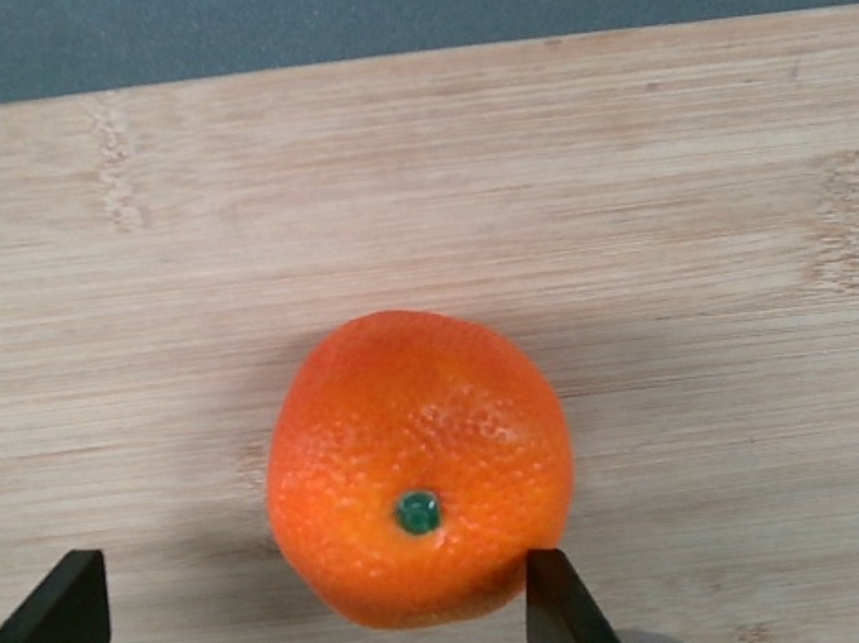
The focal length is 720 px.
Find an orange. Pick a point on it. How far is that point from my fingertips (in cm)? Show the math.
Where the fingertips would meet: pixel (318, 594), depth ≈ 16.4 cm
Orange: pixel (422, 459), depth ≈ 14.1 cm
Ahead = object depth - fingertip depth = 14.1 - 16.4 = -2.3 cm
Right of the fingertips ≈ 2.2 cm
Down from the fingertips ≈ -3.6 cm
Straight-line distance = √(ahead² + right² + down²) = √((-2.3)² + 2.2² + (-3.6)²) = 4.8 cm
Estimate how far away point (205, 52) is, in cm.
18.7
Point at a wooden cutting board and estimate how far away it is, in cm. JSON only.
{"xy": [65, 298], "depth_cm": 18.6}
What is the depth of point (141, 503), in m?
0.198
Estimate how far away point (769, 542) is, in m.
0.202
